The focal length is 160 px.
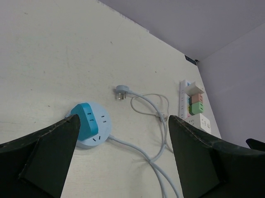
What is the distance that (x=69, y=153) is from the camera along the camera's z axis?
4.99 inches

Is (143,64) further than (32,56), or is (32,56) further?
(143,64)

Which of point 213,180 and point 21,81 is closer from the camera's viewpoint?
point 213,180

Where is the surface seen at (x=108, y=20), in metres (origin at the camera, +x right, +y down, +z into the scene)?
(-0.076, -0.291, 0.585)

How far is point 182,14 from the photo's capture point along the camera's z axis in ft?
2.282

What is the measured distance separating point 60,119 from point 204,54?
0.889 meters

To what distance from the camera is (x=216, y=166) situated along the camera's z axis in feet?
0.228

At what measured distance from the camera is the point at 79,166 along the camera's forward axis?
0.328 meters

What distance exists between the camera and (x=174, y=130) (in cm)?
12.9

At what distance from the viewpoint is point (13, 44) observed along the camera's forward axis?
34.3cm

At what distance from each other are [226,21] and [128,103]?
0.639 meters

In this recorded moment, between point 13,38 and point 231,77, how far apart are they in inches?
36.01

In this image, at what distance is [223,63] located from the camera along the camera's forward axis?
0.879 meters

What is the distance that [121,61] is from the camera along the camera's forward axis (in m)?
0.539

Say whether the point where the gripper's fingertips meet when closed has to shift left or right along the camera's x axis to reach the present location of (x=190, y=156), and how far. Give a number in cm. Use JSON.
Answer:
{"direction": "right", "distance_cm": 4.2}

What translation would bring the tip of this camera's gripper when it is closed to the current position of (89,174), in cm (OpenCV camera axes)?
(-7.7, 13.7, 18.4)

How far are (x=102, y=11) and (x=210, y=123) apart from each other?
66.9cm

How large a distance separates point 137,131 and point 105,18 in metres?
0.418

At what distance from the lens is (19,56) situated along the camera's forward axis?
34.0 centimetres

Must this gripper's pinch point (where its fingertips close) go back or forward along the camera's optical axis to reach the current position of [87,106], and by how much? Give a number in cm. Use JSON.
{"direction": "forward", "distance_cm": 14.7}

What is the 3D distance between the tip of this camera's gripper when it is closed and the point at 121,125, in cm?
28.9

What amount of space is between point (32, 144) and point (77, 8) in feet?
1.792

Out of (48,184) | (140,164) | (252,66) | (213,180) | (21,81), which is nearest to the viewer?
(213,180)

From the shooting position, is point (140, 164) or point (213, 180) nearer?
point (213, 180)

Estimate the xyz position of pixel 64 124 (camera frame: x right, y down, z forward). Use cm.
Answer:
(-4.7, 1.7, 11.8)

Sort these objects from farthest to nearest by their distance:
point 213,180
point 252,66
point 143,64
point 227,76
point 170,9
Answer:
point 227,76
point 252,66
point 170,9
point 143,64
point 213,180

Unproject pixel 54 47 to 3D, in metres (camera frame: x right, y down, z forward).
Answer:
(-0.187, -0.133, 0.401)
